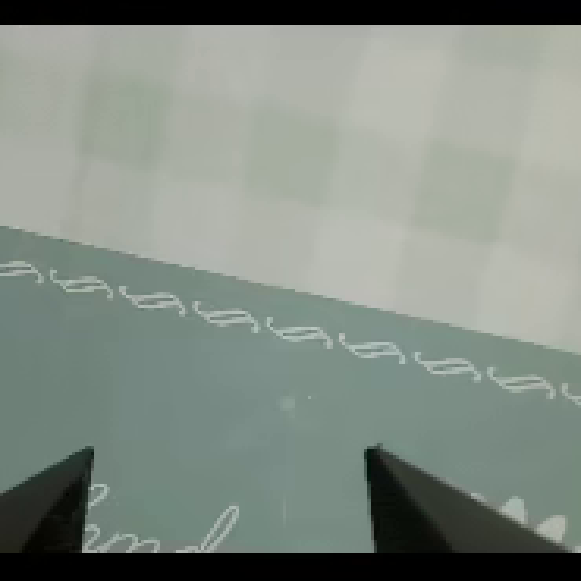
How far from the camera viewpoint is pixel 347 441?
0.343 m

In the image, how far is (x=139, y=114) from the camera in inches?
13.20

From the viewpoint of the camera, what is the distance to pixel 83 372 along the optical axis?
33.9 cm

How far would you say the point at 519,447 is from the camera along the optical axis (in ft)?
1.136

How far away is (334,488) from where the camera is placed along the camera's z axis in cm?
34.4

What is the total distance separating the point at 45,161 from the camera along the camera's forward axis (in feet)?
1.099

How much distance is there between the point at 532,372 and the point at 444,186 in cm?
9.5

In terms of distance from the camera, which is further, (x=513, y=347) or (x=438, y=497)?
(x=513, y=347)

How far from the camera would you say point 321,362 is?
342mm

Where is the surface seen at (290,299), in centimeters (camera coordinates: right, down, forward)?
(0.0, 0.4, 34.1)

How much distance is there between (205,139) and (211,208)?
0.032 meters

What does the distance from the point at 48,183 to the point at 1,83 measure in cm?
5.1

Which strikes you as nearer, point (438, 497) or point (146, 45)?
point (438, 497)

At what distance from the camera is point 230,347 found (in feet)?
1.117

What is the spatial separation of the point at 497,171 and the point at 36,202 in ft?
0.705

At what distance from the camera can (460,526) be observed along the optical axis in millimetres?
145

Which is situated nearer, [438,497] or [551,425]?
[438,497]

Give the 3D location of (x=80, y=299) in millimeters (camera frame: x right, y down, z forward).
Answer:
(-101, 4, 338)

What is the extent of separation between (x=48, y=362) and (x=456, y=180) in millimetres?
210

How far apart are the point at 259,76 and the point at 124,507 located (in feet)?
0.704

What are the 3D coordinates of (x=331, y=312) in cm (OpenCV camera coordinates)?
(1.9, 1.0, 34.1)
